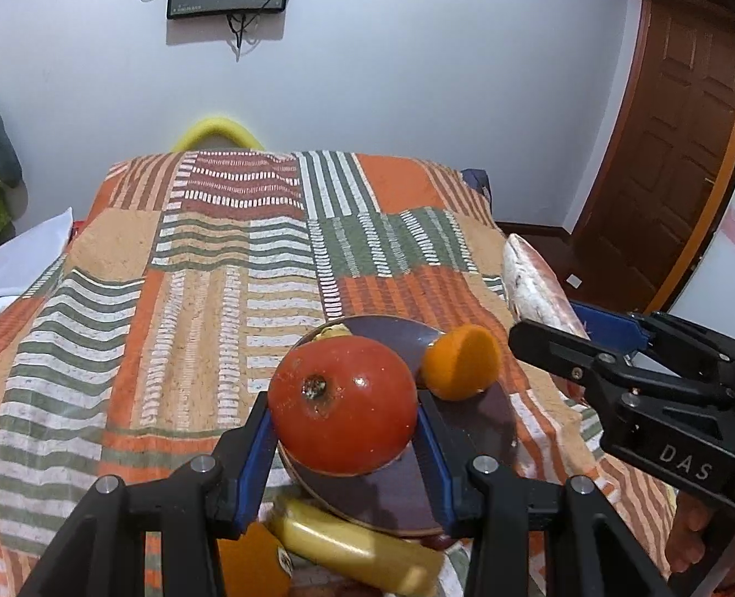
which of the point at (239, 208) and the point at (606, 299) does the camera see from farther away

the point at (606, 299)

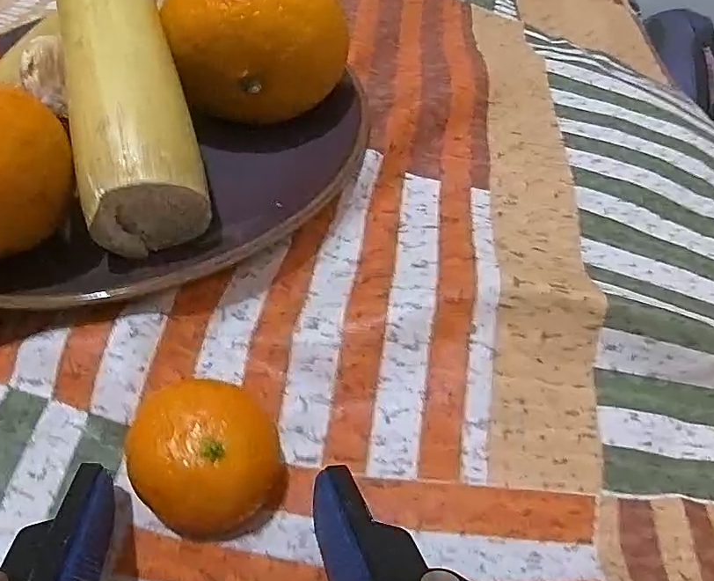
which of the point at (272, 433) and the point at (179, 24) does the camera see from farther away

the point at (179, 24)

